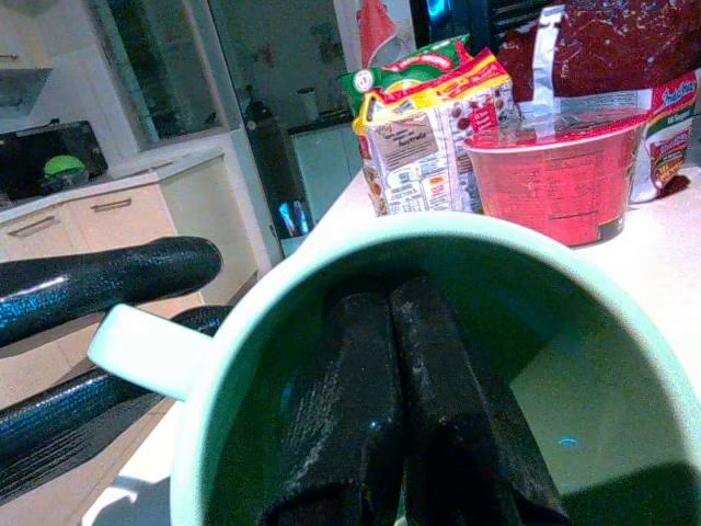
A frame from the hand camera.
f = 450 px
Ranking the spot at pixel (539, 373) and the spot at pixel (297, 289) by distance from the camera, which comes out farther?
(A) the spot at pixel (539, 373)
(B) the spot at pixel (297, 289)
(A)
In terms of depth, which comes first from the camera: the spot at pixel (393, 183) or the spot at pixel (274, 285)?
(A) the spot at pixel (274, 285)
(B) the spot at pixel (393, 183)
(A)
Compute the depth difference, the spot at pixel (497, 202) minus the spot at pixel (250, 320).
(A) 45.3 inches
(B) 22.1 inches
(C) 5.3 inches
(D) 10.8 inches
(D)
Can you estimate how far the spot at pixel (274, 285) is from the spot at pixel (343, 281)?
0.5 inches
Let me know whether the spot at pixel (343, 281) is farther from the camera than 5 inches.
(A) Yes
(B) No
(B)
